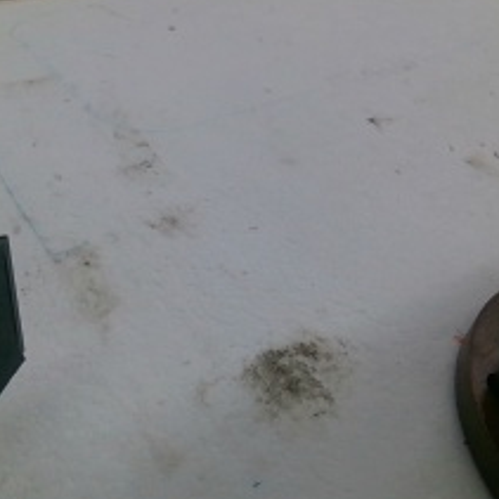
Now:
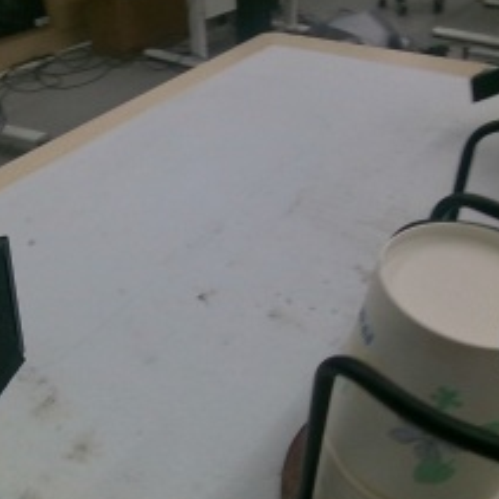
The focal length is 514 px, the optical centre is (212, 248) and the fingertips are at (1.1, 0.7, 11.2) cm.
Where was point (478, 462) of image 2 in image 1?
out of view
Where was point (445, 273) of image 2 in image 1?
out of view
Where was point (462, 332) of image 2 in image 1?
out of view
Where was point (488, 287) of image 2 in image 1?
out of view
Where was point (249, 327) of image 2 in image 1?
[436, 166]
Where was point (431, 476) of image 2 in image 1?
out of view
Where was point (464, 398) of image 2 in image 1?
out of view
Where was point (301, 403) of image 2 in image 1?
out of view
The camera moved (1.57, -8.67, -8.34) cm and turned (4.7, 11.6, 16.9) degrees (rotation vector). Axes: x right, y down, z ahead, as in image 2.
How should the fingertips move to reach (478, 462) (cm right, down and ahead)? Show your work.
Same point in image 1: out of view, so can't triangulate
Depth: about 15.1 cm
Right of the camera = (x - centre x) * depth / focal length = (478 - 212) * 15.1 / 514 = 7.8 cm
Down from the camera = (y - centre y) * depth / focal length = (462 - 248) * 15.1 / 514 = 6.3 cm
From the fingertips = (right, down, depth) - fingertips = (7.8, 6.3, 15.1) - (1.1, 0.7, 11.2) = (6.7, 5.6, 3.9) cm
Would closing now pinch that exact spot? no
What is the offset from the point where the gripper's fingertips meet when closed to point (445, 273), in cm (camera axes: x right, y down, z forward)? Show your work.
Same point in image 1: out of view, so can't triangulate
Depth: about 15.4 cm
Right of the camera = (x - centre x) * depth / focal length = (445 - 212) * 15.4 / 514 = 7.0 cm
Down from the camera = (y - centre y) * depth / focal length = (273 - 248) * 15.4 / 514 = 0.7 cm
From the fingertips = (right, down, depth) - fingertips = (7.0, 0.7, 15.4) - (1.1, 0.7, 11.2) = (5.9, 0.0, 4.2) cm
Would closing now pinch that exact spot? no
